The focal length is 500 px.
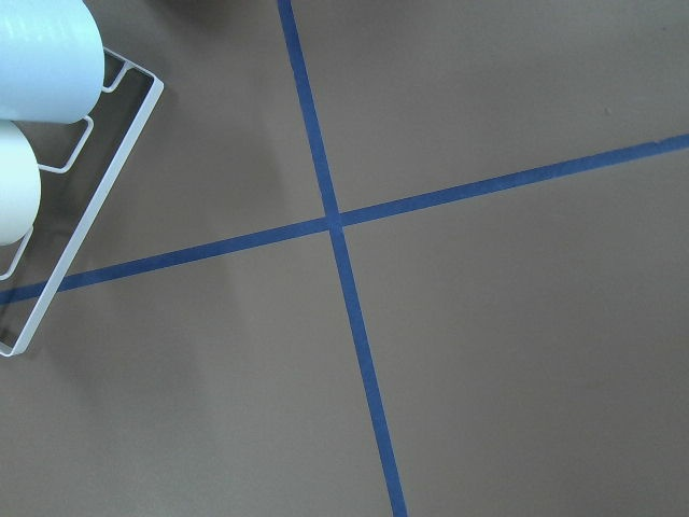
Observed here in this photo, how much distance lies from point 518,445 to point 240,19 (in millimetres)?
366

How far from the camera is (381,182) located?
0.36m

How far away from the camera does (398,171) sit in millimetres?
361

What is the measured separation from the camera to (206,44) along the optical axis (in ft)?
1.20

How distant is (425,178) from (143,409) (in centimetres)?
26.5

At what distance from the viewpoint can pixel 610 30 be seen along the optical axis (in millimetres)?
356

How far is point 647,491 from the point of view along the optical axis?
1.153 feet

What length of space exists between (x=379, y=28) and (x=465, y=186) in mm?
130

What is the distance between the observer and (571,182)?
356 mm

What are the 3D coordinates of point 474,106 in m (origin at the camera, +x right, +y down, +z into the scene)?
(0.093, -0.111, 0.359)

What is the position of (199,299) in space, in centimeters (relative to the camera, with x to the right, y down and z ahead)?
(-10.6, 2.8, 36.5)

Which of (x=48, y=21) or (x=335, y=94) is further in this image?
(x=335, y=94)

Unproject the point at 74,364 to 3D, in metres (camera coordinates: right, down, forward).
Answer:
(-0.198, 0.076, 0.367)

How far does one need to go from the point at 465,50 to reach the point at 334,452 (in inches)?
11.98

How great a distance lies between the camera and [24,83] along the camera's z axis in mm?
250

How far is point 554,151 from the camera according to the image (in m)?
0.36

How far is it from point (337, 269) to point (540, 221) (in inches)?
5.86

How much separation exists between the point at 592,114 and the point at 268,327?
0.28 meters

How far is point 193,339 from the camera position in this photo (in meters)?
0.36

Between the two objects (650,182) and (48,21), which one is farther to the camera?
(650,182)
